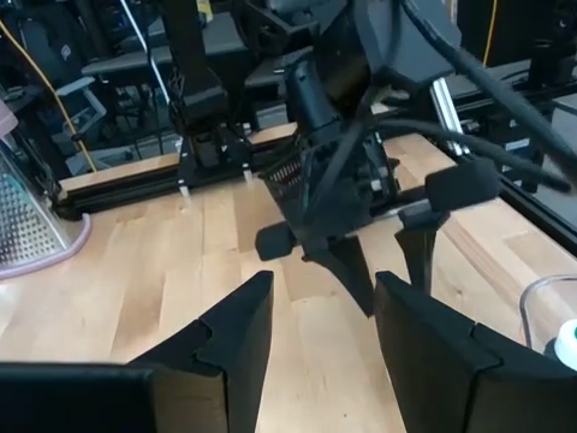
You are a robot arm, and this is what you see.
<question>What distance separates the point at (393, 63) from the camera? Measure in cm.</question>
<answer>Somewhere near 21.3 cm.</answer>
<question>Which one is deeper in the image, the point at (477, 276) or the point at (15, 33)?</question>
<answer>the point at (15, 33)</answer>
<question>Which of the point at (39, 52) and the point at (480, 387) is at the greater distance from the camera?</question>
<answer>That's the point at (39, 52).</answer>
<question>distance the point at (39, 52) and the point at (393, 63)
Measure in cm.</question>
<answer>Around 318.9 cm.</answer>
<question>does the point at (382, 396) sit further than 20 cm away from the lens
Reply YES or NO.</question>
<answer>YES</answer>
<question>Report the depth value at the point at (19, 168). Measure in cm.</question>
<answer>Around 50.1 cm.</answer>
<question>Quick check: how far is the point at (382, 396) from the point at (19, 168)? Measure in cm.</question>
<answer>51.1 cm</answer>
